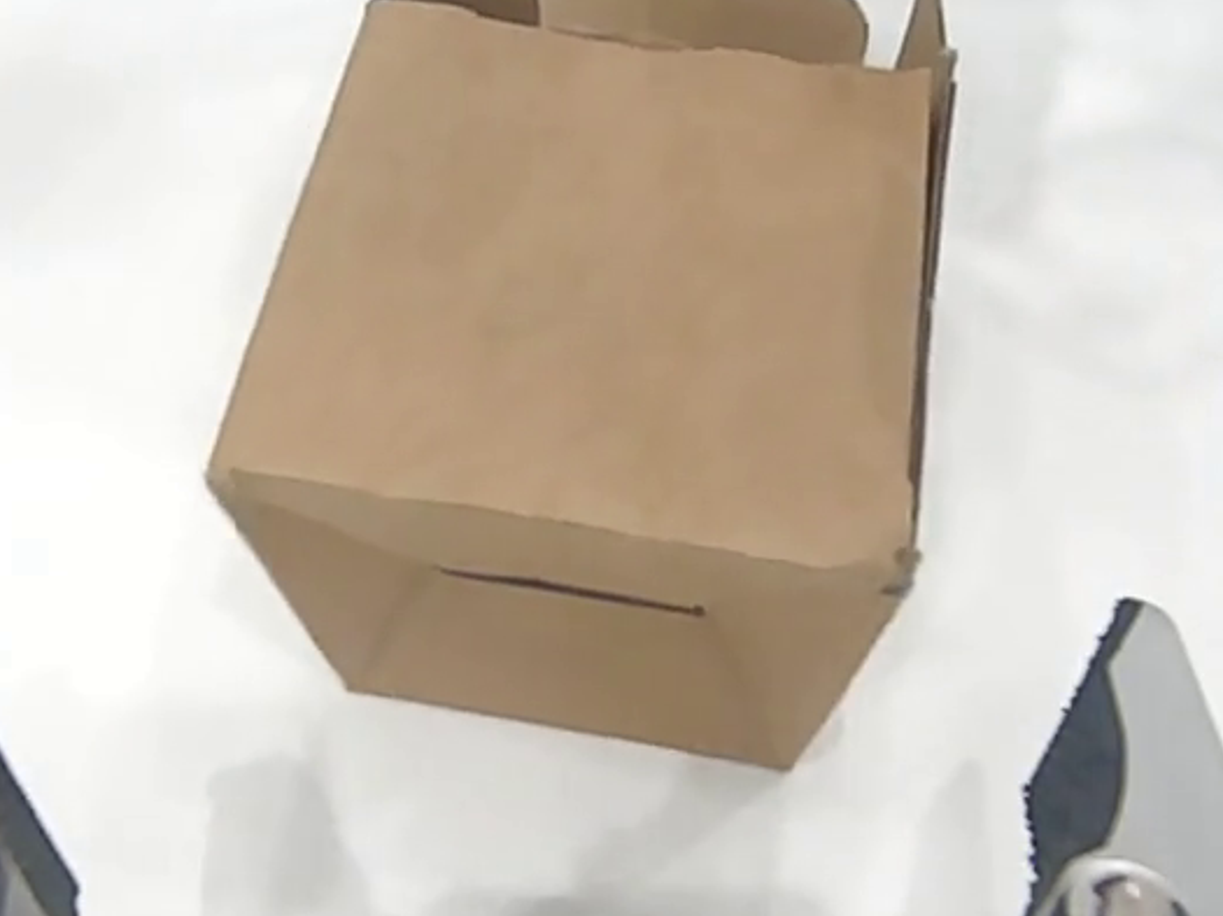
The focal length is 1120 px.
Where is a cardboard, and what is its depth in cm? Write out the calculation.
Position in the image: (581, 388)
Endpoints: (265, 303), (923, 372)
Size in the image = √((923 - 265)² + (372 - 303)²) = 662 px
Physical size ≈ 8.0 cm
Distance from the camera = focal length × physical size / size in the image = 1120 × 8.0 / 662 = 13.5 cm
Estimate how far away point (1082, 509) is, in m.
0.213
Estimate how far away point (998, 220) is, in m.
0.241
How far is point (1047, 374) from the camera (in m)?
0.225
